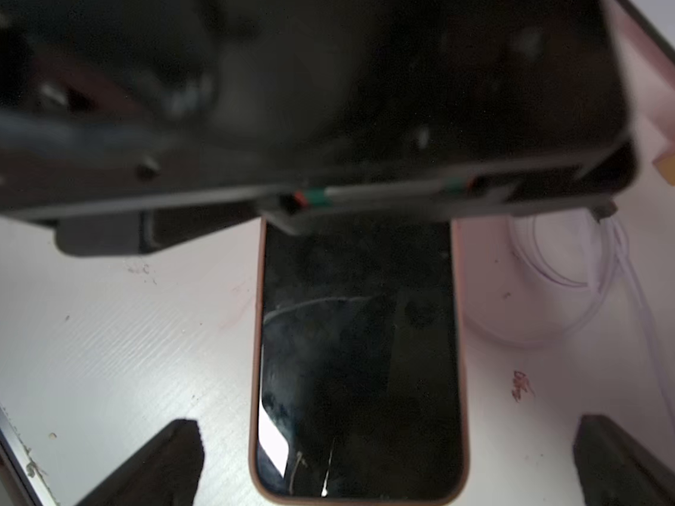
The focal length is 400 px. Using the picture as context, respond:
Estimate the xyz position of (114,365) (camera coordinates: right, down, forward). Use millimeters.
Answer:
(-133, 62, 268)

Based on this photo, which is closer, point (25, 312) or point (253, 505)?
point (253, 505)

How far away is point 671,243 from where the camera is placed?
239 mm

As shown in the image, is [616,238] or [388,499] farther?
[616,238]

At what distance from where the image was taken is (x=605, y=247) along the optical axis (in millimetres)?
242

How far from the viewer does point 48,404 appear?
26.8 centimetres

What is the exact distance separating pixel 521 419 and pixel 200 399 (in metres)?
0.190

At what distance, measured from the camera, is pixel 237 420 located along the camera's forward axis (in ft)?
0.829

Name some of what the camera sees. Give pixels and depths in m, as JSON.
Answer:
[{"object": "phone", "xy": [356, 358], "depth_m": 0.143}]

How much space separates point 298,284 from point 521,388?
0.535 ft

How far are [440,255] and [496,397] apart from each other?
13.7 cm

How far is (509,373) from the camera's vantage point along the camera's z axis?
23.8 cm

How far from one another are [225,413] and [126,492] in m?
0.184

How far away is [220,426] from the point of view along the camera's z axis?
25.3 cm

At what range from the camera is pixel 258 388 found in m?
0.148

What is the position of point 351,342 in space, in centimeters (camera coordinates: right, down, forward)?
(0.6, 2.8, 14.4)

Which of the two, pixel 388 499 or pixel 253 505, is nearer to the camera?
pixel 388 499

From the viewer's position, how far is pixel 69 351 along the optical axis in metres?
0.273
